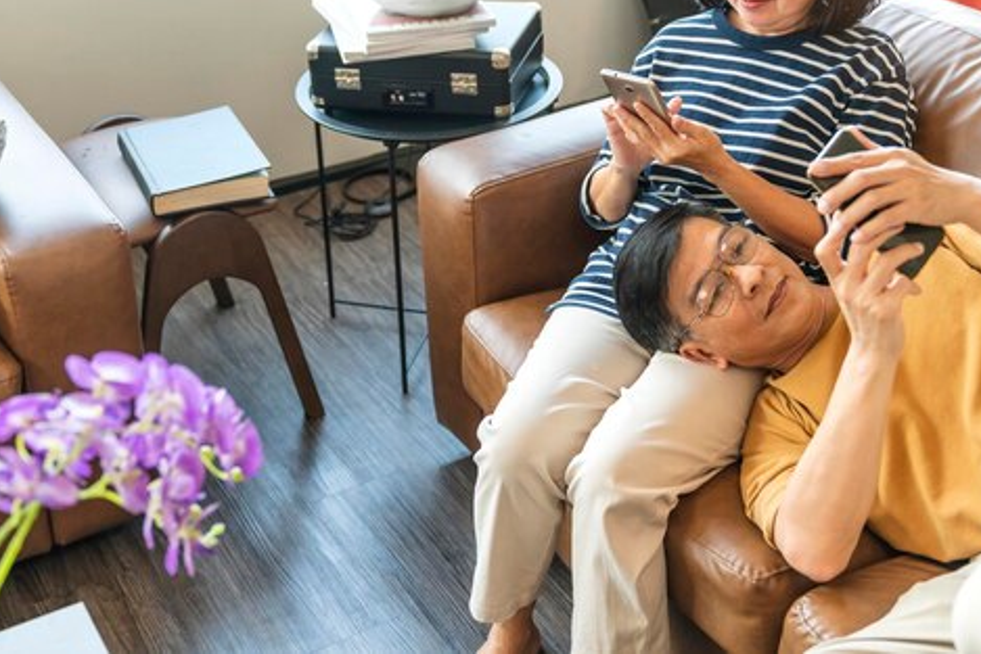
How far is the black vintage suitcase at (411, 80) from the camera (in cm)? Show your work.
Endpoints: (307, 57), (543, 57)
Physical size ≈ 40.0 cm
Size in pixels = 543 − 307 = 236 px
Focal length ≈ 1450 px
Depth = focal length × physical size ÷ size in pixels = 1450 × 40.0 ÷ 236 = 245.8 cm
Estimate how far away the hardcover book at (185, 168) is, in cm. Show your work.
Endpoints: (133, 174), (261, 149)
Physical size ≈ 22.0 cm
Size in pixels = √((261 − 133)² + (174 − 149)²) = 130 px
Depth = focal length × physical size ÷ size in pixels = 1450 × 22.0 ÷ 130 = 245.4 cm
